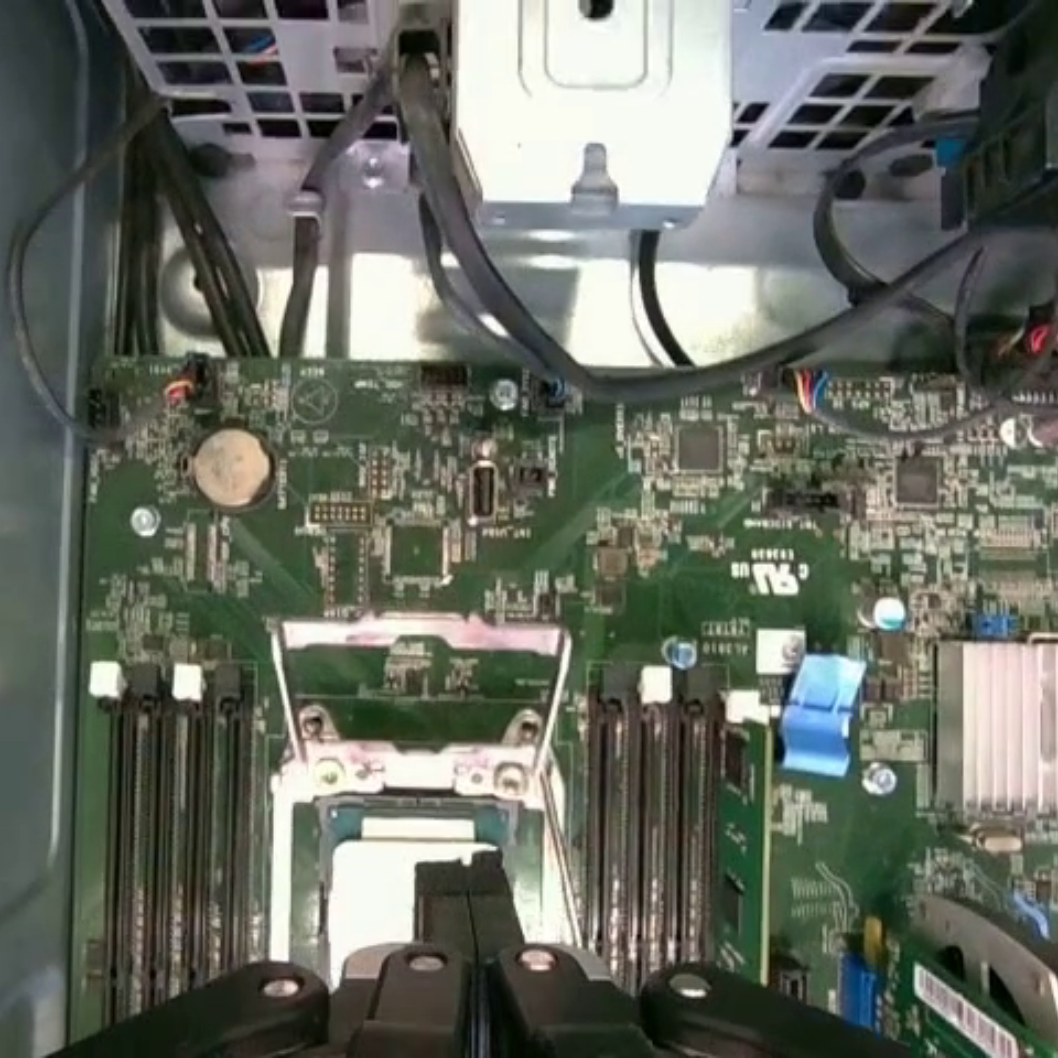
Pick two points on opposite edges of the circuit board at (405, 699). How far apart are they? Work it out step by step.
True size: about 22.5 cm
Endpoints: (80, 699), (937, 699)
Size in the image = 937 - 80 = 857 px
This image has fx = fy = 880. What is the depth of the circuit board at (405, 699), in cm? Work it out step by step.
Distance = focal length * true size / size in the image = 880 * 22.5 / 857 = 23.1 cm
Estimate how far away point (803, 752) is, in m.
0.22
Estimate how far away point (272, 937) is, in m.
0.23
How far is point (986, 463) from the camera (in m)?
0.23
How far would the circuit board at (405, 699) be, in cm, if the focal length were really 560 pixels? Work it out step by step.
Distance = focal length * true size / size in the image = 560 * 22.5 / 857 = 14.7 cm
